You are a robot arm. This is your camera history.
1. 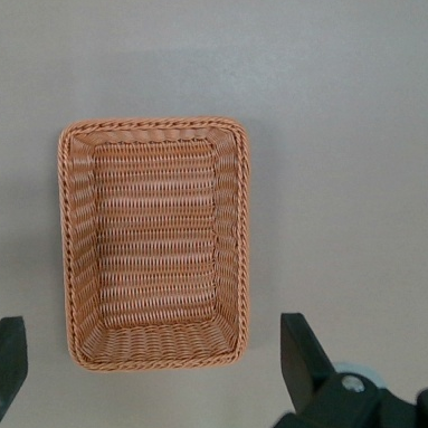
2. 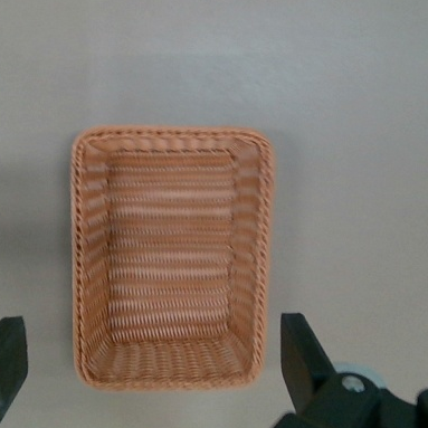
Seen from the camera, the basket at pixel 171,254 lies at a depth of 59.5 cm.
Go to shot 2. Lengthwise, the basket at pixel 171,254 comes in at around 34.0 cm.
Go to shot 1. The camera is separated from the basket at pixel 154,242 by 62.7 cm.
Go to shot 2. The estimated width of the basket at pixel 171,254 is 24.3 cm.
